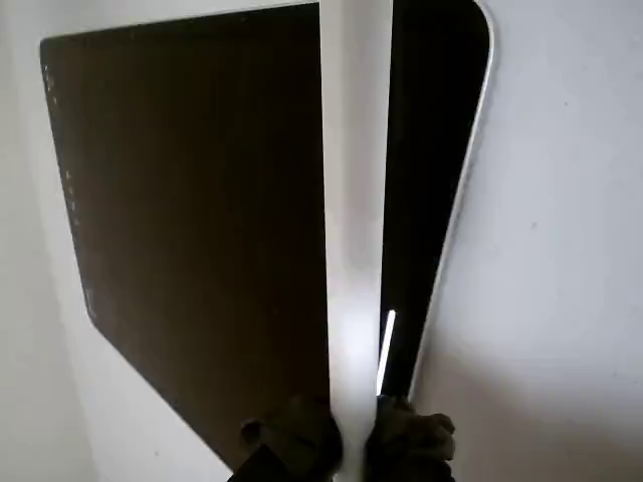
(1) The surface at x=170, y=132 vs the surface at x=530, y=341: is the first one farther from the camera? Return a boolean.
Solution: true
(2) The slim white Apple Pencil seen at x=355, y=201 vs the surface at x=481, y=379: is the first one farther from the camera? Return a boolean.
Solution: false
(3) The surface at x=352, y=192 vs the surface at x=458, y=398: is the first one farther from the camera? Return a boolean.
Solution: false
